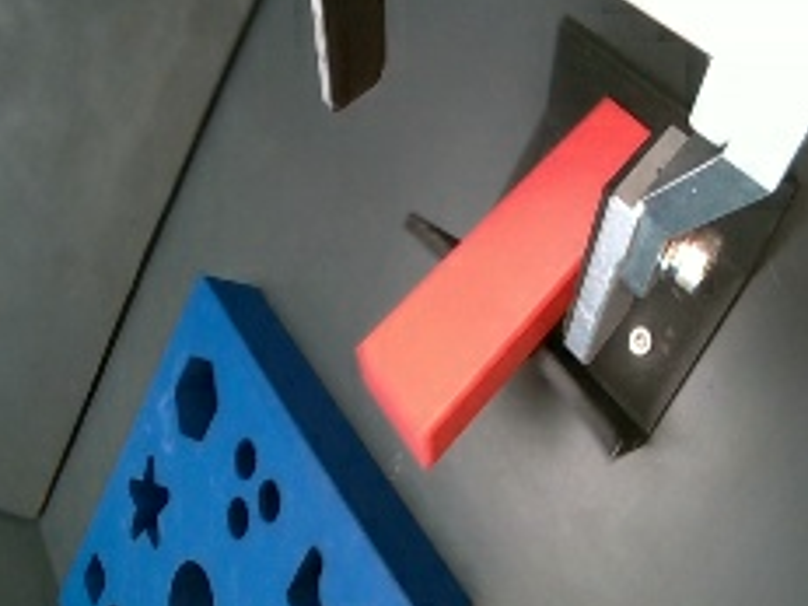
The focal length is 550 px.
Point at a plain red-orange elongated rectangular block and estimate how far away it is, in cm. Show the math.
Pixel: (463, 334)
Endpoints: (389, 413), (641, 126)
Size in the image = √((641 - 389)² + (413 - 126)²) = 382 px
Physical size ≈ 15.1 cm
Distance from the camera = focal length × physical size / size in the image = 550 × 15.1 / 382 = 21.7 cm
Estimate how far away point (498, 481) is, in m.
0.300
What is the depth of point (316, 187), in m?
0.386
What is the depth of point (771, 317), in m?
0.243
